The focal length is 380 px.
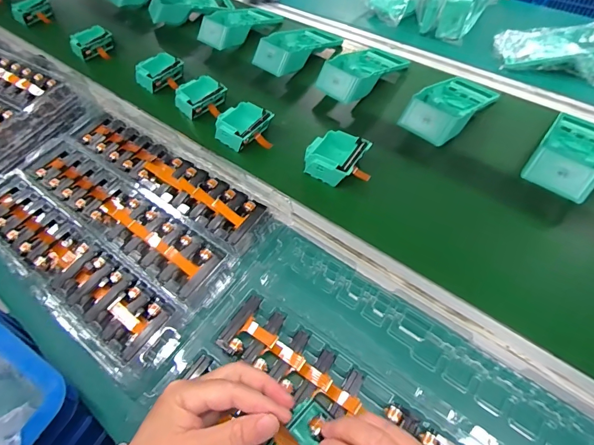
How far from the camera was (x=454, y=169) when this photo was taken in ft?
1.895

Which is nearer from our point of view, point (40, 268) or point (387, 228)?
point (40, 268)

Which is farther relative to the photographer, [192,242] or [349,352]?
[192,242]

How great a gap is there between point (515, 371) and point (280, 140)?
435 mm

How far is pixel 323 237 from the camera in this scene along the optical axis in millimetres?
498

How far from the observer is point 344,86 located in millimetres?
638

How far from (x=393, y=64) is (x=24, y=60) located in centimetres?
66.3

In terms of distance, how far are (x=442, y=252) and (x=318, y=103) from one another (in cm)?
33.3

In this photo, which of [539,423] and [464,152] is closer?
[539,423]

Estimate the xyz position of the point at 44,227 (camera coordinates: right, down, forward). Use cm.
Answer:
(-32.9, 0.7, 47.6)

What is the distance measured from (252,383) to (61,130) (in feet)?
1.735

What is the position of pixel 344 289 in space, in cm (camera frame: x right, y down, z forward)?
(5.5, 7.8, 45.5)

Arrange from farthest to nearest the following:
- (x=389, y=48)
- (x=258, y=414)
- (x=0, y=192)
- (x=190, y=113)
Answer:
(x=389, y=48)
(x=190, y=113)
(x=0, y=192)
(x=258, y=414)

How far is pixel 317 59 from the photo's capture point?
73.3cm

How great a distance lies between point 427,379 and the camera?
1.328ft

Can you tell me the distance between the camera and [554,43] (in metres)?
0.678

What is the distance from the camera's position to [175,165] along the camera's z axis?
520 millimetres

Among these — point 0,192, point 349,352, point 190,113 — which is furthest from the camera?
point 190,113

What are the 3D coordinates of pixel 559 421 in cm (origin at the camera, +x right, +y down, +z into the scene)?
(24.4, 18.4, 37.9)

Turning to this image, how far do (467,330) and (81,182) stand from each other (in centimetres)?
52.4

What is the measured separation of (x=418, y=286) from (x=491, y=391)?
0.122 meters

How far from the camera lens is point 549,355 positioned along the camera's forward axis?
430mm

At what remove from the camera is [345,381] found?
391mm
